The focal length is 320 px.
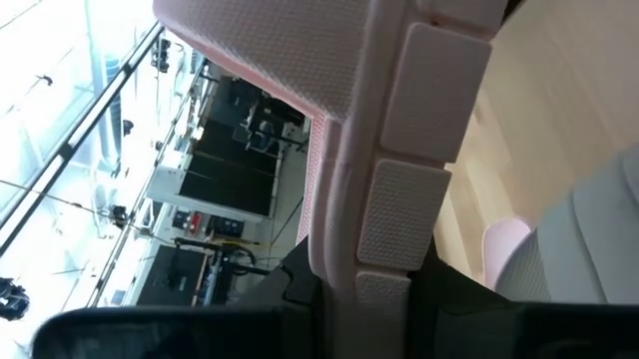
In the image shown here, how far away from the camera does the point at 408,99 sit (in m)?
0.06

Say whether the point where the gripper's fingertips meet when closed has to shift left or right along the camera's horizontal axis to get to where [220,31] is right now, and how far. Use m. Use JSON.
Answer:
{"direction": "left", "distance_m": 0.031}

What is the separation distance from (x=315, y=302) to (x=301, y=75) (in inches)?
1.74

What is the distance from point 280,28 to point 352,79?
0.02 metres

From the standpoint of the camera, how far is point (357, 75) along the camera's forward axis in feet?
0.21

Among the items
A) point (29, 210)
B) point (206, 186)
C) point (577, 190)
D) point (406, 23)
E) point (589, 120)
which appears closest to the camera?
point (406, 23)

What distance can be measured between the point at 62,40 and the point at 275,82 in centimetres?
414.1

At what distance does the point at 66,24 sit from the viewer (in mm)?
3043

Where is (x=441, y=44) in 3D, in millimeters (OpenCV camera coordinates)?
(23, -27, 63)

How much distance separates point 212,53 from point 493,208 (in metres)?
0.44

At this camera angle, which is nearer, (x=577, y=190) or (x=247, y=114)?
(x=577, y=190)

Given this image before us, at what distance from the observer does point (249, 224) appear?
212.18 inches

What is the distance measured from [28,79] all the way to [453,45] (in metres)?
3.97

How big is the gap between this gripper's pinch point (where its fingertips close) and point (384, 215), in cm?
4.2

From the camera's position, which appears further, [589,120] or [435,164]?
[589,120]

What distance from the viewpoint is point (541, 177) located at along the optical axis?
0.694ft

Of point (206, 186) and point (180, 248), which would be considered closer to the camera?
point (180, 248)

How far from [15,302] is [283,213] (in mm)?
3106

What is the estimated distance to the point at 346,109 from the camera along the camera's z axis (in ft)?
0.21

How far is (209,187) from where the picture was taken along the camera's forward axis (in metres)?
5.10

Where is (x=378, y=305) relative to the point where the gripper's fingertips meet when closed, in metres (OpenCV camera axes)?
(0.003, 0.009, -0.037)

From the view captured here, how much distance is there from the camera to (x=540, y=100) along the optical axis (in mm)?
225

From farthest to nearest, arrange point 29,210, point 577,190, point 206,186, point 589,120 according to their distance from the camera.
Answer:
point 206,186
point 29,210
point 589,120
point 577,190

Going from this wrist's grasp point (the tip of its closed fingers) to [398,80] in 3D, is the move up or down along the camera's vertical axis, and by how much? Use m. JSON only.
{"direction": "up", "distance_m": 0.039}

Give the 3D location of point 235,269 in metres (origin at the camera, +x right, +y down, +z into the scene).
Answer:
(-0.806, 0.807, 2.984)

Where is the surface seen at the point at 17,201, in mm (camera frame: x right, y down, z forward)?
(-2242, 143, 2352)

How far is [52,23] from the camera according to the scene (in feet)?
9.50
